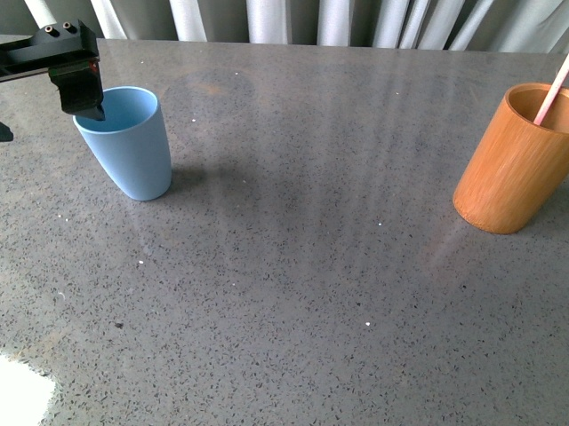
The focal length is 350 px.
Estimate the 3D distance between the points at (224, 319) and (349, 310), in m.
0.12
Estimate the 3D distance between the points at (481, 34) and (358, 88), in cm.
31.8
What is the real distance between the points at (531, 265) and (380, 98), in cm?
32.2
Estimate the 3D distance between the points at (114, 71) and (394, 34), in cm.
50.4
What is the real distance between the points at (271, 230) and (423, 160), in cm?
23.2
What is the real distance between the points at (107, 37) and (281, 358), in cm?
67.9
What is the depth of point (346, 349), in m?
0.30
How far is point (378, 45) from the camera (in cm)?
66.2
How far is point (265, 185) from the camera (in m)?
0.42
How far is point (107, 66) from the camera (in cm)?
61.0
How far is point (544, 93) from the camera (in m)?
0.33
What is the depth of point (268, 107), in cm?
52.4
